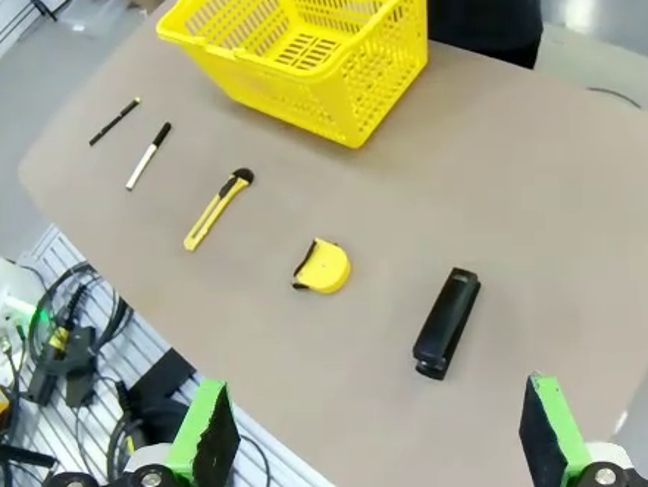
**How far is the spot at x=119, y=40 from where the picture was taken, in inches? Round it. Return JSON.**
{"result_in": 116}

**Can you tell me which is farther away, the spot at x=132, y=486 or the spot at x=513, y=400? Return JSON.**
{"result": "spot at x=513, y=400"}

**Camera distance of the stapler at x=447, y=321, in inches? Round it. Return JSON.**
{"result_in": 21}

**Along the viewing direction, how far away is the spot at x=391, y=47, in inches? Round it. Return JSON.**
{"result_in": 25}

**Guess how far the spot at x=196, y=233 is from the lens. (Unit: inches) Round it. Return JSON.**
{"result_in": 29}

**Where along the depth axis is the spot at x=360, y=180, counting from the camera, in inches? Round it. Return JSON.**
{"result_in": 28}

